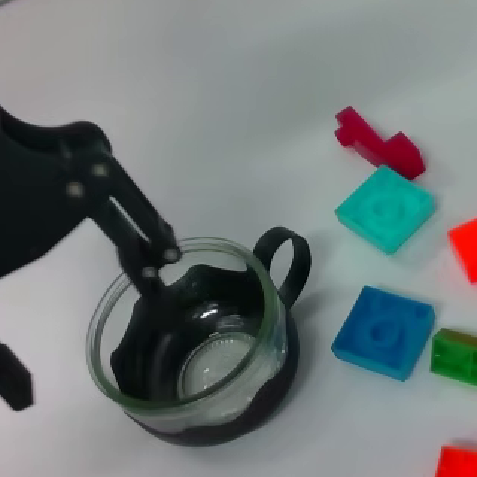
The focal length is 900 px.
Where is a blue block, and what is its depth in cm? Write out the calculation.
Location: (385, 334)
Edges: (348, 318), (424, 346)
Size in the image = √((424 - 348)² + (346 - 318)²) = 81 px
Physical size ≈ 3.3 cm
Distance from the camera = focal length · physical size / size in the image = 900 · 3.3 / 81 = 36.7 cm
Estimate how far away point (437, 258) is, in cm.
38.4
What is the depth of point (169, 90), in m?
0.489
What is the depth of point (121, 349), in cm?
35.1
